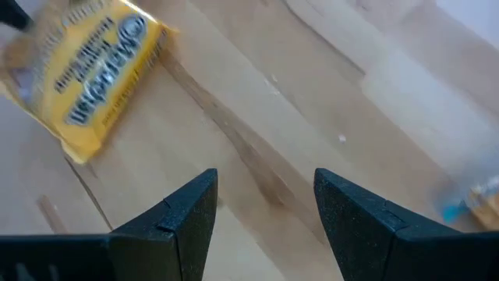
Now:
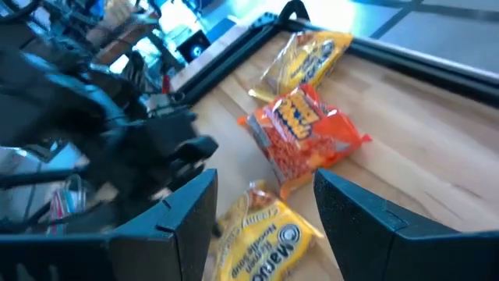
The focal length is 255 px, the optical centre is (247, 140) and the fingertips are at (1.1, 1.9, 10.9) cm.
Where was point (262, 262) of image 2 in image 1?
[100, 66]
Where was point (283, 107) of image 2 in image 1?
out of view
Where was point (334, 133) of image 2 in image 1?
out of view
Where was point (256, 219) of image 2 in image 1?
[82, 13]
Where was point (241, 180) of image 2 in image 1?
out of view
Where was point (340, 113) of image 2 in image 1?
out of view
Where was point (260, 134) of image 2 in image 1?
out of view
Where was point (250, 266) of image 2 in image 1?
[83, 74]
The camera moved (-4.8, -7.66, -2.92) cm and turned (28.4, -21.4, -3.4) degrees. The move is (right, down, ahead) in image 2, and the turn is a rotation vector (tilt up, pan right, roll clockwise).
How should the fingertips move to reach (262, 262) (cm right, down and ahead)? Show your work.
In image 1: (100, 66)
Lens distortion: small
Corrected for the turn = (100, 66) rotated by (-28.4, 21.4, 3.4) degrees = (212, 193)
Disparity in y = 193 - 262 = -69 px
Pixels from centre = 193 - 140 = 53 px
Depth = (focal length × move down - pixels from centre × move ahead) / disparity = (255 × (-7.66) - 53 × (-2.92)) / (-69) = (-1953.3 - (-154.76)) / (-69) = -1798.54 / (-69) = 26.1 cm
Right of the camera = (x - centre x) × depth / focal length = (262 - 247) × 26.1 / 255 = 1.5 cm
Down from the camera = (y - centre y) × depth / focal length = (262 - 140) × 26.1 / 255 = 12.5 cm
From the fingertips = (right, down, depth) - fingertips = (1.5, 12.5, 26.1) - (1.1, 1.9, 10.9) = (0.4, 10.6, 15.2) cm
Would closing now pinch that exact spot? no
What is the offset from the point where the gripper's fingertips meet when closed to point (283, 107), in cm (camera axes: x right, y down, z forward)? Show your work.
In image 1: out of view, so can't triangulate
Estimated depth ≈ 34.3 cm
Right of the camera = (x - centre x) × depth / focal length = (283 - 247) × 34.3 / 255 = 4.8 cm
Down from the camera = (y - centre y) × depth / focal length = (107 - 140) × 34.3 / 255 = -4.4 cm
From the fingertips = (right, down, depth) - fingertips = (4.8, -4.4, 34.3) - (1.1, 1.9, 10.9) = (3.7, -6.3, 23.4) cm
Would closing now pinch that exact spot? no
